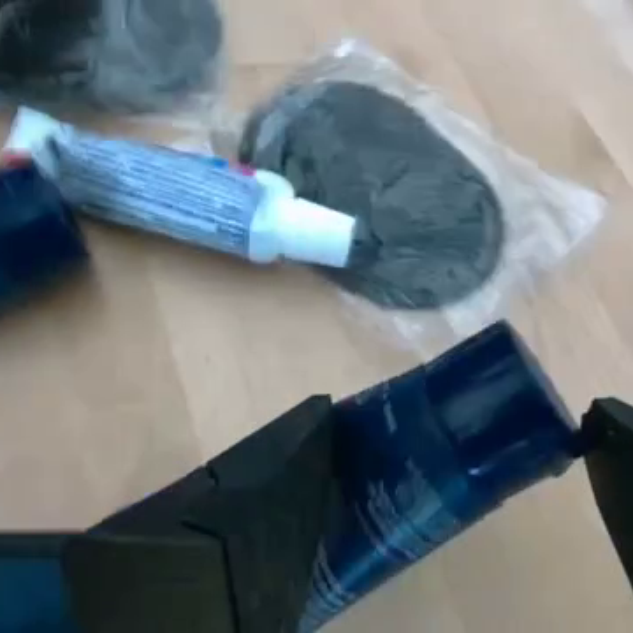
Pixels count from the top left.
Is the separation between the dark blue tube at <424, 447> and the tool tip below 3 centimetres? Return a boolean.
True
